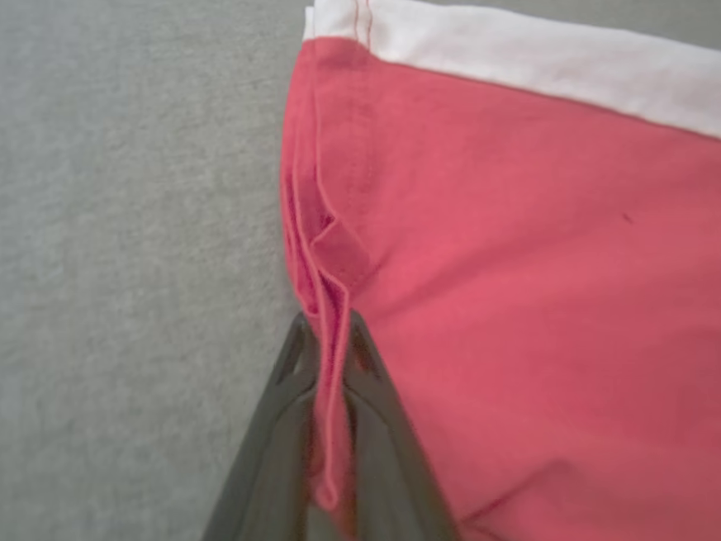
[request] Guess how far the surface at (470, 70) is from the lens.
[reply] 5.1 in
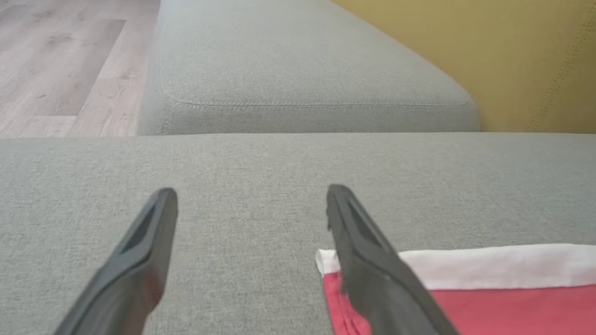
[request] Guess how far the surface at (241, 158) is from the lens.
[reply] 13.8 in
